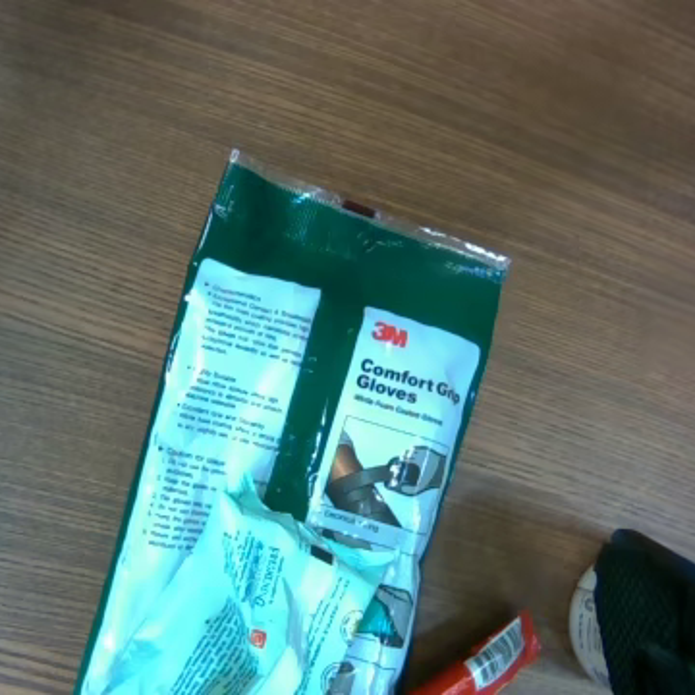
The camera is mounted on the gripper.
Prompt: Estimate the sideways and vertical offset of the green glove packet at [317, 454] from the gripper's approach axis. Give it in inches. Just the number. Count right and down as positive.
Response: 0.7, 3.1

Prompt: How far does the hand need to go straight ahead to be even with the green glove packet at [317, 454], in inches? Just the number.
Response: 5.5

